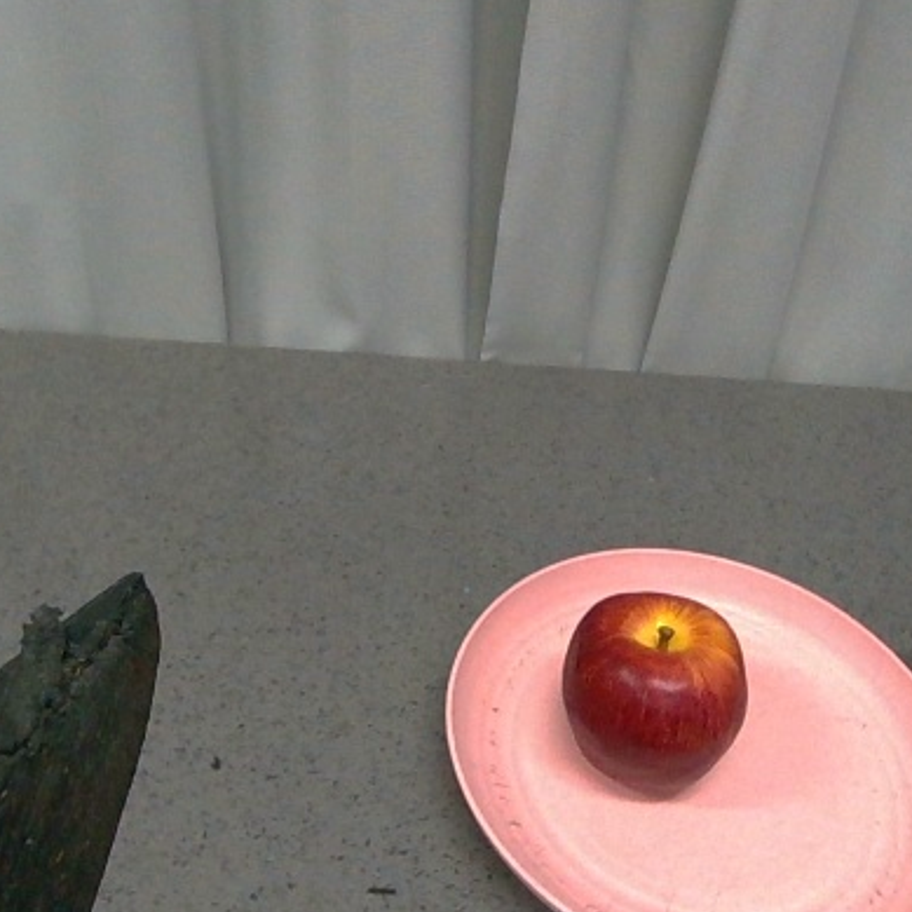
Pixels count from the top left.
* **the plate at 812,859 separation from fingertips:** 35.2 centimetres
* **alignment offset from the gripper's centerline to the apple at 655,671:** 7.1 centimetres right, then 20.2 centimetres down
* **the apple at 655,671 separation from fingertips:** 29.3 centimetres
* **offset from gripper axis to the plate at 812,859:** 13.9 centimetres right, then 27.7 centimetres down
